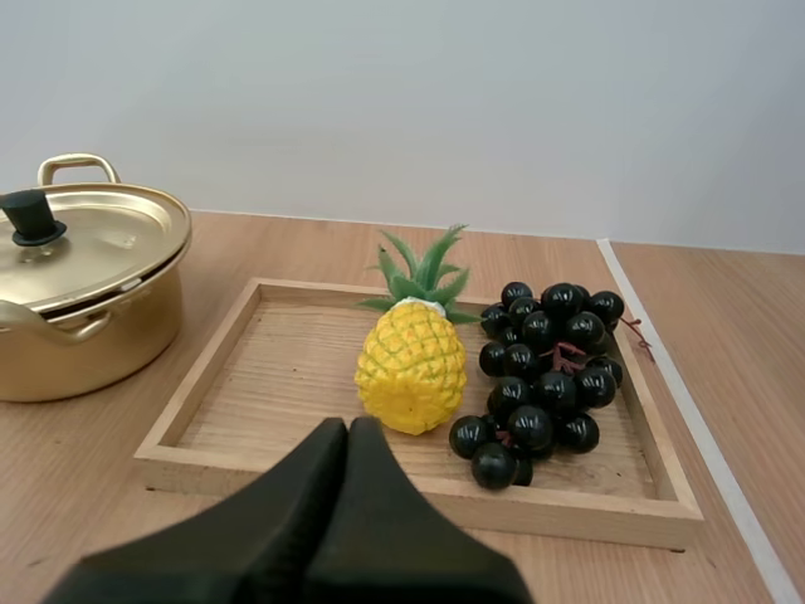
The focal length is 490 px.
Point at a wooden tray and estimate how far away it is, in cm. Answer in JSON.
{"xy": [272, 374], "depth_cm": 29.6}
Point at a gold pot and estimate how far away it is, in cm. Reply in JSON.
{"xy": [91, 251], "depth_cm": 28.3}
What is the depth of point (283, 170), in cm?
46.1
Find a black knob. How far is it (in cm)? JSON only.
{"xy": [27, 208], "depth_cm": 27.0}
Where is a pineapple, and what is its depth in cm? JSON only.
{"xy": [409, 376], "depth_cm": 22.7}
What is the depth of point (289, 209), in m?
0.484
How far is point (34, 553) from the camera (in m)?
0.213
